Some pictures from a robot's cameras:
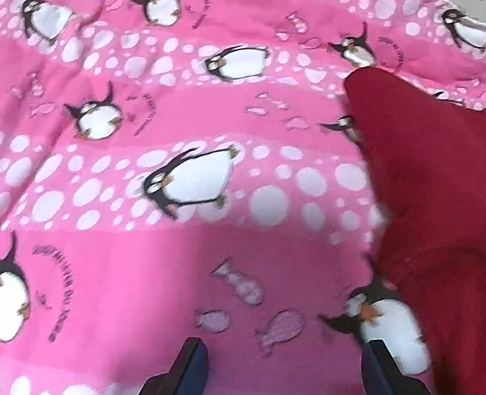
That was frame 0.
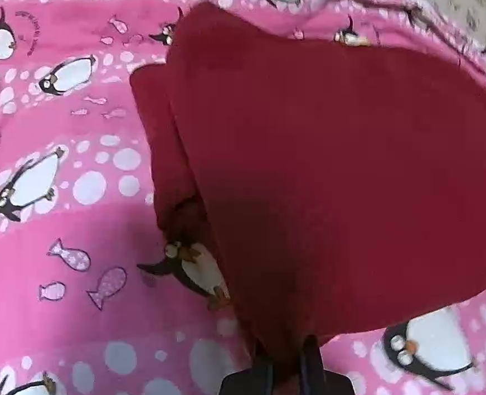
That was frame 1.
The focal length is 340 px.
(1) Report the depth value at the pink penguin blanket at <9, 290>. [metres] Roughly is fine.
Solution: 0.13 metres
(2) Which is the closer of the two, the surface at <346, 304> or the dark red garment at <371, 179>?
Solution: The surface at <346, 304>
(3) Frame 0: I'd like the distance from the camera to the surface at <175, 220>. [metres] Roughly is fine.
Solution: 0.16 metres
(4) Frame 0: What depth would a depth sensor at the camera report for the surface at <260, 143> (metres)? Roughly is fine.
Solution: 0.20 metres
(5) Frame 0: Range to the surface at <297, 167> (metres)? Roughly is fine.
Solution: 0.19 metres
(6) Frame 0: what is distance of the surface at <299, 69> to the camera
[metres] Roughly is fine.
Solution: 0.28 metres
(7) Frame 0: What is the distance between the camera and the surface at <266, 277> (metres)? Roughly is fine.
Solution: 0.14 metres
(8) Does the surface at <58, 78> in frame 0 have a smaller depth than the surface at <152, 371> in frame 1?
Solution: Nope
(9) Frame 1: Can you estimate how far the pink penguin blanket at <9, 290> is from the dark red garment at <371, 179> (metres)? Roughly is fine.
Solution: 0.19 metres
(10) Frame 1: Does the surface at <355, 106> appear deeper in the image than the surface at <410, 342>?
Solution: Yep
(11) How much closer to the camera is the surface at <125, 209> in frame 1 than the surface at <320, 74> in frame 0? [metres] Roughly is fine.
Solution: 0.10 metres
